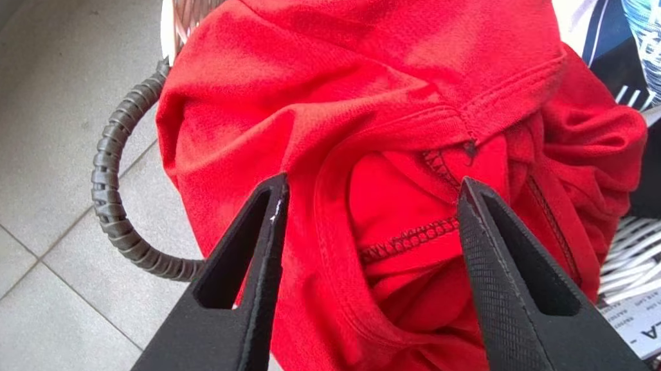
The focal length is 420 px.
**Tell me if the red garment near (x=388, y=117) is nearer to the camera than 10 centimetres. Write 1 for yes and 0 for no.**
0

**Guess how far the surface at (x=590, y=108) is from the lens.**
Roughly 18.0 centimetres.

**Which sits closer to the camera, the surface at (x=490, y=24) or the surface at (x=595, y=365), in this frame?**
The surface at (x=595, y=365).

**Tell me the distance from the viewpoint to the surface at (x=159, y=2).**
Roughly 55.9 centimetres.

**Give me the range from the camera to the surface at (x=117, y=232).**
Roughly 20.9 centimetres.

